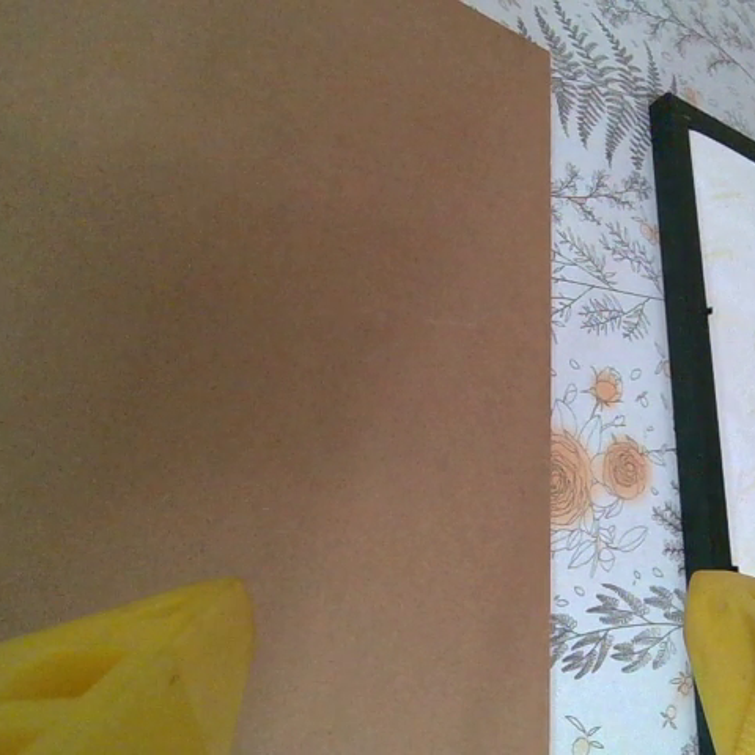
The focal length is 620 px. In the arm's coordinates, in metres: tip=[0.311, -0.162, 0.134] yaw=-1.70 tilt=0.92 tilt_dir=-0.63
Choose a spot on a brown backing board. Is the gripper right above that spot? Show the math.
Brown backing board: at (250, 232)
Spot straight below the gripper: (266, 592)
Gap right in the picture: about -0.017 m
Gap up in the picture: about 0.120 m
Picture right, in the arm's axes = (cos(yaw), sin(yaw)) = (cos(-1.70), sin(-1.70)) = (-0.129, -0.992)
Picture up, in the arm's axes = (-sin(yaw), cos(yaw)) = (0.992, -0.129)
Move = gap right * picture right + gap up * picture up = -0.017 * (-0.129, -0.992) + 0.120 * (0.992, -0.129) = (0.121, 0.001) m
Target = tip + move = (0.311, -0.162) + (0.121, 0.001) = (0.432, -0.161) m
Length of the move = sqrt(0.121^2 + 0.001^2) = 0.121 m
Lined up (within 0.02 m)? 0.121 >= 0.02, so no
